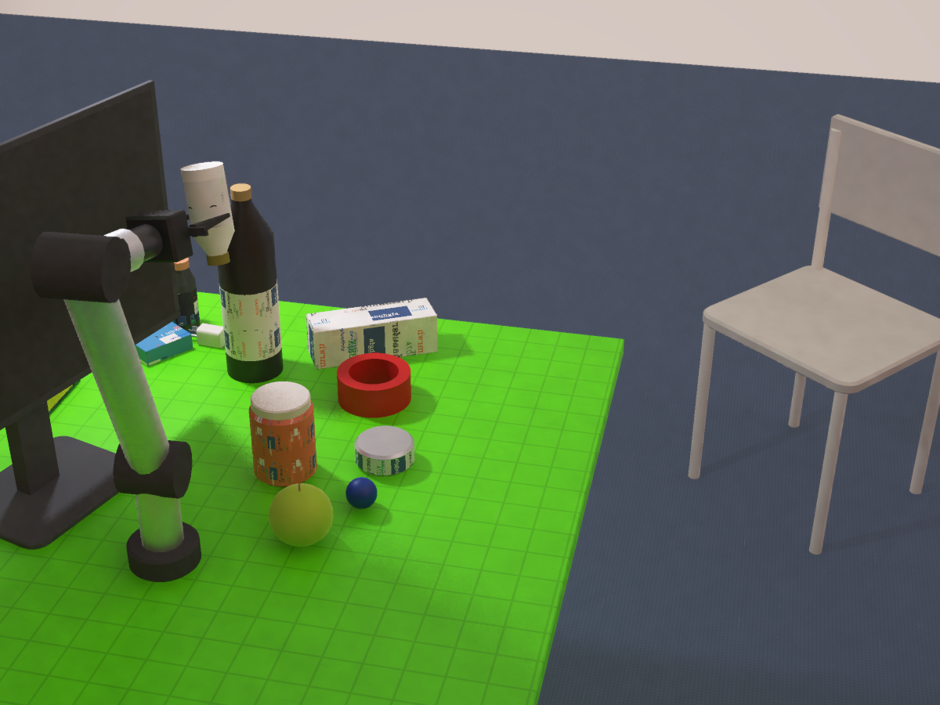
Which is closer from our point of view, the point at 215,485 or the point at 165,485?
the point at 165,485

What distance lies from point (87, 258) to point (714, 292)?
3113 mm

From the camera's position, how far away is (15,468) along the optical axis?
6.118ft

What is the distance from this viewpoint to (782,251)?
14.914 feet

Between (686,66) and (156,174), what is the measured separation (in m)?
4.64

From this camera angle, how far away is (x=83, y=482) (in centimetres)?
190.3

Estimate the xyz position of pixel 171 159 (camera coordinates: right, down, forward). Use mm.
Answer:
(-1124, -728, 5207)

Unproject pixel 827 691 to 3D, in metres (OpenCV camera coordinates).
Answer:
(0.719, 0.682, 2.777)

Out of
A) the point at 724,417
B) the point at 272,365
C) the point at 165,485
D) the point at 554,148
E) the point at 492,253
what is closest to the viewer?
the point at 165,485

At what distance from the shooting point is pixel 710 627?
115.73 inches

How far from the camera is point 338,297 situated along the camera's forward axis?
424.4 cm

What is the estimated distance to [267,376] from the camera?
7.074 feet

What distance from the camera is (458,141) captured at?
5.39 meters

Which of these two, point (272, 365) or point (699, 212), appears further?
point (699, 212)

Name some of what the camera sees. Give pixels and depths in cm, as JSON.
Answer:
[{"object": "box", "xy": [164, 344], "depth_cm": 220.3}, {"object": "bottle", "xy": [186, 296], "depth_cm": 226.0}]

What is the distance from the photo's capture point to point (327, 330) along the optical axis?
7.099ft

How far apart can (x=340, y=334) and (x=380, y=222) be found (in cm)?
258.5

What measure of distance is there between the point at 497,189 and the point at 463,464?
310.5 centimetres
